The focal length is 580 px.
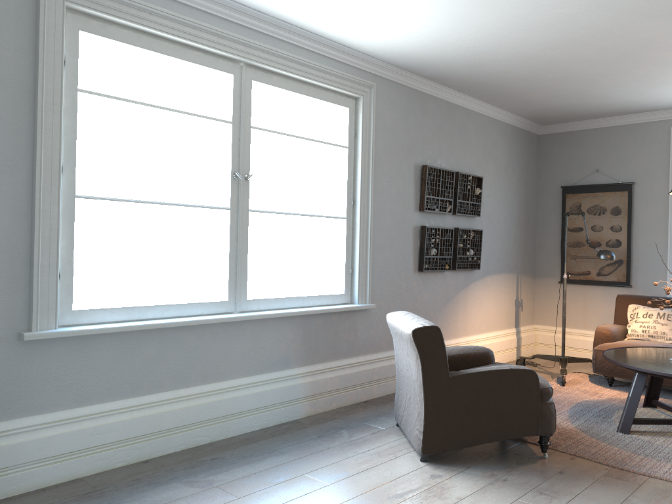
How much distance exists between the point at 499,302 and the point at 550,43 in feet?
9.90

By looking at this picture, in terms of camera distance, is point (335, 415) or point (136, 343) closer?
point (136, 343)

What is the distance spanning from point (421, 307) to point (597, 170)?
2.87 metres

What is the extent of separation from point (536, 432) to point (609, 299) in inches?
143

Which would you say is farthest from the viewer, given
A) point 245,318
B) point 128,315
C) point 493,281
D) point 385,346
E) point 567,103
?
point 493,281

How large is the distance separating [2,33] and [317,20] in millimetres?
1911

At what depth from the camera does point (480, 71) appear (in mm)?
4899

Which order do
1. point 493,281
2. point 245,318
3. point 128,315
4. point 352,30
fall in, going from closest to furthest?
1. point 128,315
2. point 245,318
3. point 352,30
4. point 493,281

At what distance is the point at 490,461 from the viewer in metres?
3.38

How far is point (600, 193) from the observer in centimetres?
649

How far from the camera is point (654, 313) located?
5.43 m

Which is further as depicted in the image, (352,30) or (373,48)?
(373,48)

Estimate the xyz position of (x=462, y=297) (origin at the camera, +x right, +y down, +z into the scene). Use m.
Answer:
(1.27, 0.49, 5.83)

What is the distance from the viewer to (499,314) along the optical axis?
6400 mm

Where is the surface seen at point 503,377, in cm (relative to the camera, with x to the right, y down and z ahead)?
(97, 74, 336)

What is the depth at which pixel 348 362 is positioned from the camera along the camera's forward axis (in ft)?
14.9

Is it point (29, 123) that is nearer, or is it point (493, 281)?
point (29, 123)

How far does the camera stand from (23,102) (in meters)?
2.82

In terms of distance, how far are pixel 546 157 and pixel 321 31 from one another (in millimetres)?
3929

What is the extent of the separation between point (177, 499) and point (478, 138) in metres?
4.55

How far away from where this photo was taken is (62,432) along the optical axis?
9.68 feet

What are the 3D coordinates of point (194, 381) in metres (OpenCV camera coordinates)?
(-0.86, 0.81, 3.55)

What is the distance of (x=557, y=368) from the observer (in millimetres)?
6176
